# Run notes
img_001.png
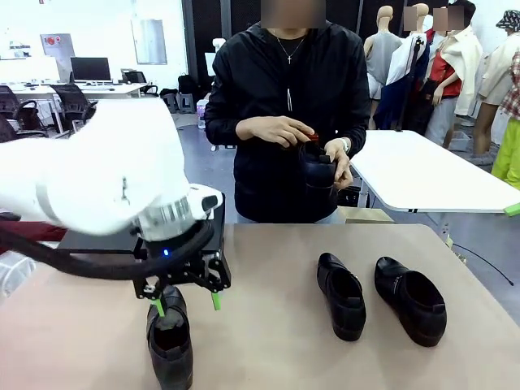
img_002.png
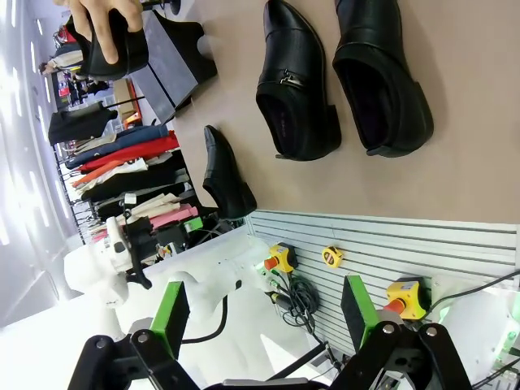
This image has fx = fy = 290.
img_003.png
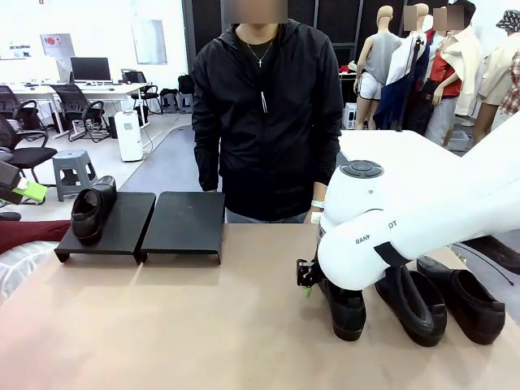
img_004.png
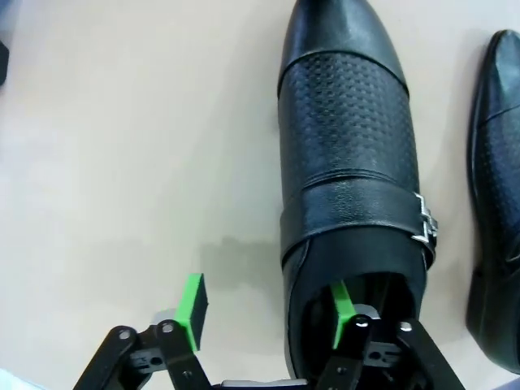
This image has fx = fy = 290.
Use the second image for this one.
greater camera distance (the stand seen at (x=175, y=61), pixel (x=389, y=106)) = The stand seen at (x=175, y=61).
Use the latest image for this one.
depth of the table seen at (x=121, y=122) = 197 millimeters.
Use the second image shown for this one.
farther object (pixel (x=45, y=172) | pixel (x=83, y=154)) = Pixel (x=45, y=172).
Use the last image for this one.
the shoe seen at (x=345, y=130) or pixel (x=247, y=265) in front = The shoe seen at (x=345, y=130).
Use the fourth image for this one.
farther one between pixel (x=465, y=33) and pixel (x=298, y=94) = Pixel (x=465, y=33).
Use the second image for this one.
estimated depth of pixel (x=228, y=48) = 614 millimeters.
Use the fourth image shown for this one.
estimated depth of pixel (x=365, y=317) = 97 millimeters.
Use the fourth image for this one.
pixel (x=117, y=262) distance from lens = 215 millimeters.
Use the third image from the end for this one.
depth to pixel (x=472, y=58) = 230 millimeters.
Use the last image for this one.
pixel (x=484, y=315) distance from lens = 173 millimeters.
